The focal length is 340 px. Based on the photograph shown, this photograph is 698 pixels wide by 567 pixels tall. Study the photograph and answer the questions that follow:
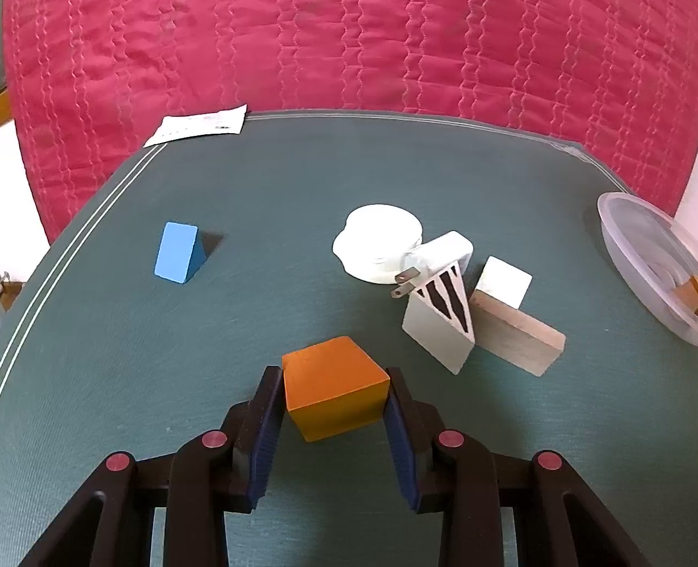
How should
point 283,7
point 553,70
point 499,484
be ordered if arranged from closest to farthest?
point 499,484
point 283,7
point 553,70

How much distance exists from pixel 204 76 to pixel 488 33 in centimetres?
47.0

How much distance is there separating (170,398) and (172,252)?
0.101 metres

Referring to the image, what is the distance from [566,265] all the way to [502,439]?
17.1 cm

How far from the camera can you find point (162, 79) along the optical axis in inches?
16.31

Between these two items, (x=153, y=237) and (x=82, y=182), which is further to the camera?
(x=82, y=182)

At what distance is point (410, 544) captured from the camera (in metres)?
0.103

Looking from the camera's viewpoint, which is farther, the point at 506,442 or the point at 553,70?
the point at 553,70

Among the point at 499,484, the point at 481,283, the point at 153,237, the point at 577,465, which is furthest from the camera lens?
the point at 153,237

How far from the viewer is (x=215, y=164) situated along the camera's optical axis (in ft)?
1.074

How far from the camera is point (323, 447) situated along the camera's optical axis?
134mm

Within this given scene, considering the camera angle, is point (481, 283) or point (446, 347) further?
point (481, 283)

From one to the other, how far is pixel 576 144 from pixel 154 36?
78.4cm

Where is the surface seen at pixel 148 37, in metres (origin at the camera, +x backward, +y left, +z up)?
(-0.361, 0.322, 0.408)

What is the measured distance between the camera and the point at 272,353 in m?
0.168

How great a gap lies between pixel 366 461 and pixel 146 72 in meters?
0.615

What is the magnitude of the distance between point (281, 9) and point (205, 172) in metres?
0.309

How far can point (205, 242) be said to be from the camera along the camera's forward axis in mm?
230

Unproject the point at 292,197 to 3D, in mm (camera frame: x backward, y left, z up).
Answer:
(-278, 48, 74)

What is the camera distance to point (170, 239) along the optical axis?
0.200 m

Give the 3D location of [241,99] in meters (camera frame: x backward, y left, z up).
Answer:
(-0.461, 0.171, 0.299)

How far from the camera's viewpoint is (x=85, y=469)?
106 mm

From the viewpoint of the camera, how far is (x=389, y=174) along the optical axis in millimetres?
320
